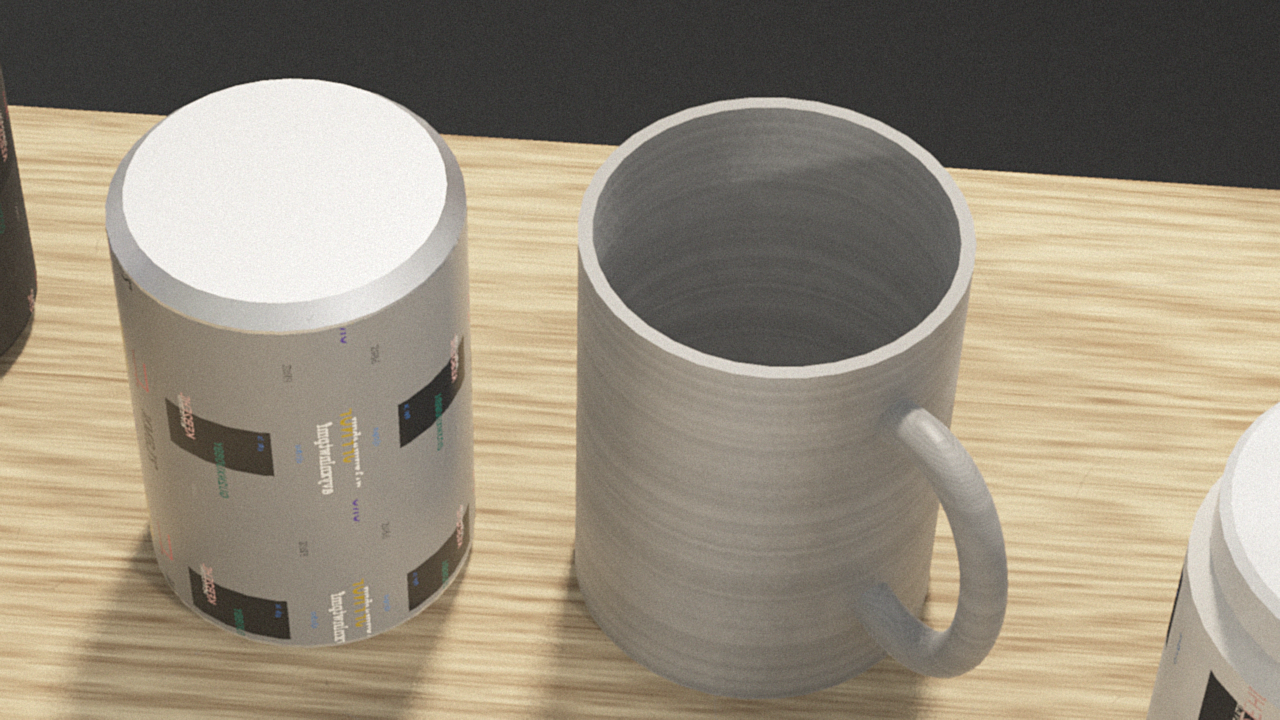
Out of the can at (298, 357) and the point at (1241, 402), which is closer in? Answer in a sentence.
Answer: The can at (298, 357) is the nearer one.
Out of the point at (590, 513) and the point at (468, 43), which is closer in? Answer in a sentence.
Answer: The point at (590, 513) is the nearer one.
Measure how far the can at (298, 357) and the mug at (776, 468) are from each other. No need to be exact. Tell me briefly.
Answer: 99 millimeters
